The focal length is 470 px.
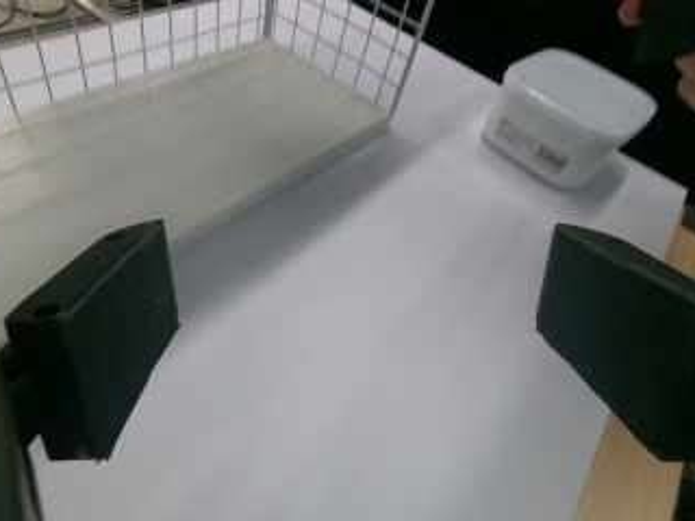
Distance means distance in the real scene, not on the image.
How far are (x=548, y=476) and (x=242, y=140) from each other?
282 millimetres

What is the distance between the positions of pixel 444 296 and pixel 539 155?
0.613ft

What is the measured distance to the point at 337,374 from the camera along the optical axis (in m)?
0.252

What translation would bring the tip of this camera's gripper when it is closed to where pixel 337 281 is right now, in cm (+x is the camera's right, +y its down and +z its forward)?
(-1.1, 0.6, 17.9)

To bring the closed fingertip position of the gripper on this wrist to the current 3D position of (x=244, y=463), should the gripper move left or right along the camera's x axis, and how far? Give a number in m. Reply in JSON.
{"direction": "left", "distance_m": 0.052}

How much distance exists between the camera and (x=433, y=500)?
22.2cm

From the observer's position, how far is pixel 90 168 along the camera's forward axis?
0.924 ft

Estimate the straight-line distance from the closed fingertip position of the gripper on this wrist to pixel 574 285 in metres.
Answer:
0.044

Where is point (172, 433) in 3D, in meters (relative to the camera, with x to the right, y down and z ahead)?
(-0.080, 0.079, 0.211)

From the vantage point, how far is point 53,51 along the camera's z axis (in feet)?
1.218

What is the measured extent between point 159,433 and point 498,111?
14.41 inches

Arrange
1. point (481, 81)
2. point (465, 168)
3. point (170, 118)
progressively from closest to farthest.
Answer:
point (170, 118) < point (465, 168) < point (481, 81)

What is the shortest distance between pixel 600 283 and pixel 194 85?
35.4 centimetres

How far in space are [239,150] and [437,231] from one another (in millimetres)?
153

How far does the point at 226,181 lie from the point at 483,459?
22.2 cm

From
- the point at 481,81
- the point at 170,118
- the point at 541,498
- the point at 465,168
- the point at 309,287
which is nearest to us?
the point at 541,498

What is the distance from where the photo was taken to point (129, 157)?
296 millimetres

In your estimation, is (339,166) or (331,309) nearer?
(331,309)

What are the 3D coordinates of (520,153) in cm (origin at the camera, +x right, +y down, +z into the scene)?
(15.2, -9.5, 42.3)

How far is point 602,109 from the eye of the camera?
1.296 ft

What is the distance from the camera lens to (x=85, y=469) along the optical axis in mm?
192

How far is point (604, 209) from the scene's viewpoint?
41.9 centimetres

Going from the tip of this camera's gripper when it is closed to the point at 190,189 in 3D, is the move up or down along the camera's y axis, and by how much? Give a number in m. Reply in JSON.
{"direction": "up", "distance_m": 0.051}

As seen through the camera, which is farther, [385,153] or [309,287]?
[385,153]

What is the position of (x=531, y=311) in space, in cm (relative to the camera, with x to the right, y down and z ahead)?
(12.1, 3.4, 31.7)

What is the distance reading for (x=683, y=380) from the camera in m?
0.072

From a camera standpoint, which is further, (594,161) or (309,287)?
(594,161)
